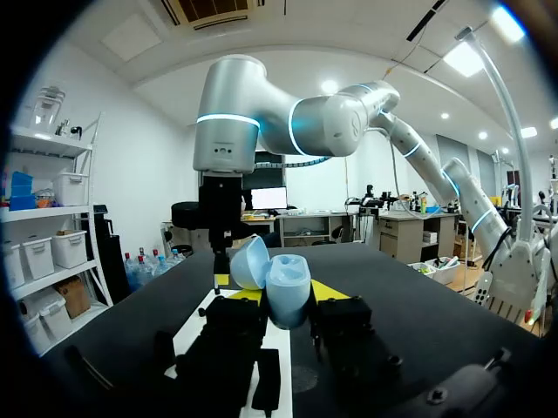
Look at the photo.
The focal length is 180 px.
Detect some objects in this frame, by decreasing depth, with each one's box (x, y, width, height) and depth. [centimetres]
- computer monitor: [251, 187, 36, 23]; 255.1 cm
- grey office desk: [378, 211, 81, 53]; 143.2 cm
- clear plastic bottle: [153, 255, 17, 23]; 135.2 cm
- white storage bin: [408, 262, 28, 17]; 130.9 cm
- clear plastic bottle: [135, 255, 18, 32]; 124.0 cm

